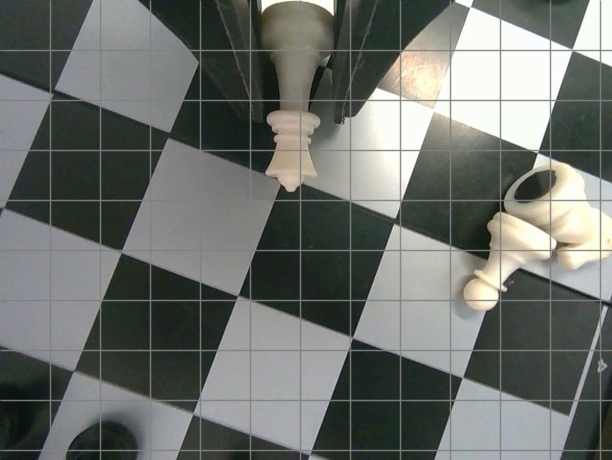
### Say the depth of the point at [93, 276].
It's about 9.4 cm away.

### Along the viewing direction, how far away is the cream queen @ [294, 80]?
Close to 8.7 cm.

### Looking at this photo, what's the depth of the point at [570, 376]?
I'd say 10.0 cm.

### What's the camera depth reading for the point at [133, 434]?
9.3 cm or so.

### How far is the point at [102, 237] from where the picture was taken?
Roughly 9.4 cm.

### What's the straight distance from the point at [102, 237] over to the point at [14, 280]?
It comes to 2.4 cm.

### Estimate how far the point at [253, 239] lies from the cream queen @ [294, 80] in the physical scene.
Approximately 4.0 cm.

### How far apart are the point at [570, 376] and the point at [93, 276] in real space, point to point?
They're about 12.9 cm apart.

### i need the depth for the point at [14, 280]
It's 9.3 cm away.

